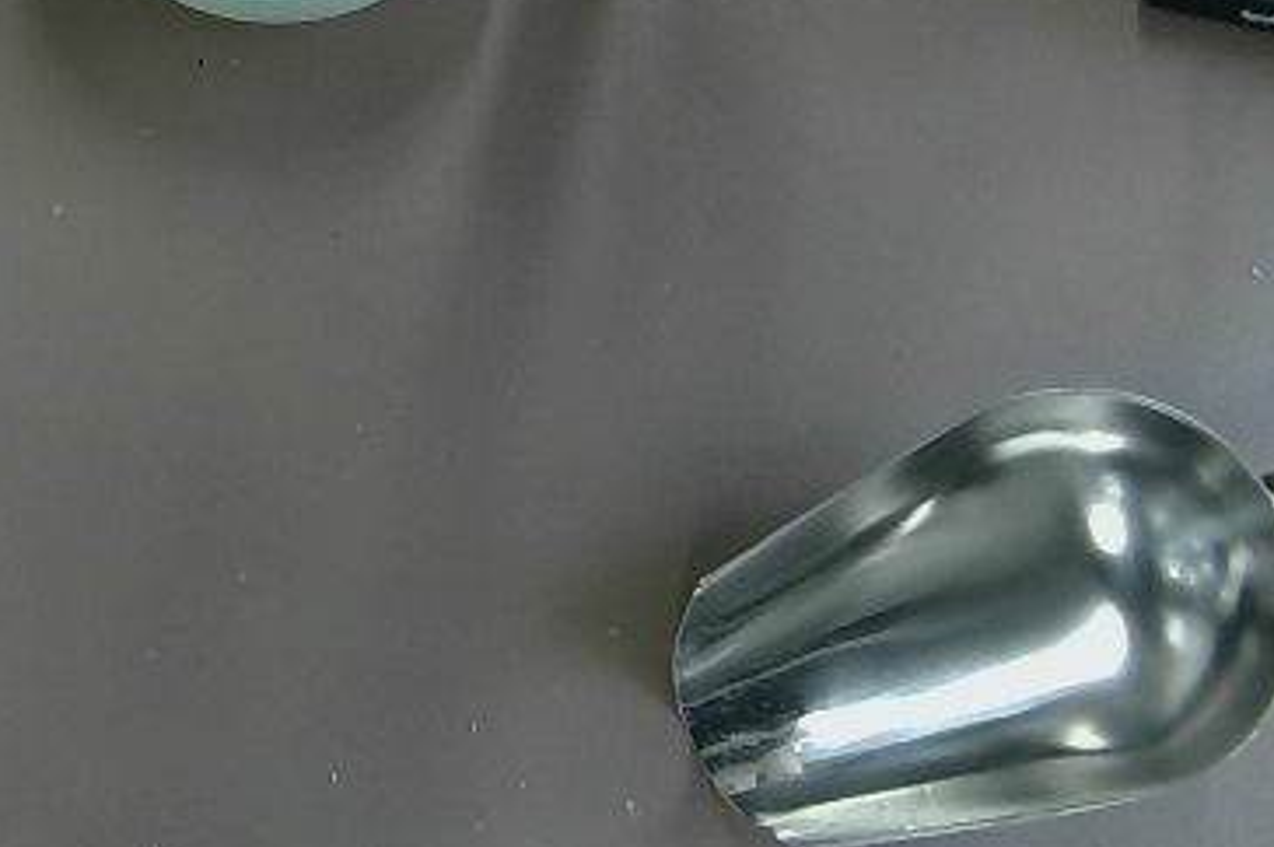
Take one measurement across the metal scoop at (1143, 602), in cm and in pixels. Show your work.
Actual size ≈ 9.2 cm
Edge pixels: (1110, 392), (1172, 779)
Apparent size = √((1172 - 1110)² + (779 - 392)²) = 392 px
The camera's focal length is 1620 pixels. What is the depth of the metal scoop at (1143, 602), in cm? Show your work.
Distance from the camera = focal length × actual size / apparent size = 1620 × 9.2 / 392 = 38.0 cm
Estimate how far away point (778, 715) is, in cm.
40.0
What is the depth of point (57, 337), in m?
0.44
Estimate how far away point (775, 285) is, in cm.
44.8
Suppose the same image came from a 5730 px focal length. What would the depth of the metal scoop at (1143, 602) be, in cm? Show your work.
Distance from the camera = focal length × actual size / apparent size = 5730 × 9.2 / 392 = 134.5 cm
